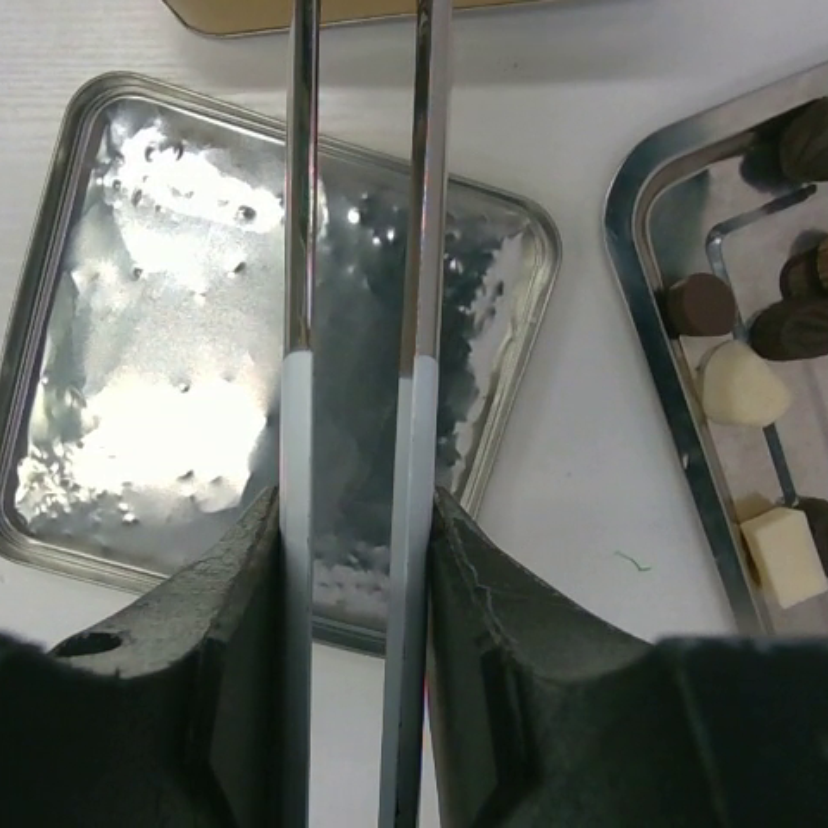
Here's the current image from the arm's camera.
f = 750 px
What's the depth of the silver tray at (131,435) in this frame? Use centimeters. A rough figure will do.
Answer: That's 29 centimeters.
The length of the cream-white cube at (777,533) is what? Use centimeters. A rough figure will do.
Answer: I'd guess 4 centimeters.
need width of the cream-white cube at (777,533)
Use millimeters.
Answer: That'd be about 24 millimeters.
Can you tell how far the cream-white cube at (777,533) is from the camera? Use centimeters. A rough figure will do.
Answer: Depth: 29 centimeters.
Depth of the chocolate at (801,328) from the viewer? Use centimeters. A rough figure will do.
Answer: I'd say 28 centimeters.
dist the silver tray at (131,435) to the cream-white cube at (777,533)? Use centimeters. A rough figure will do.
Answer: I get 25 centimeters.
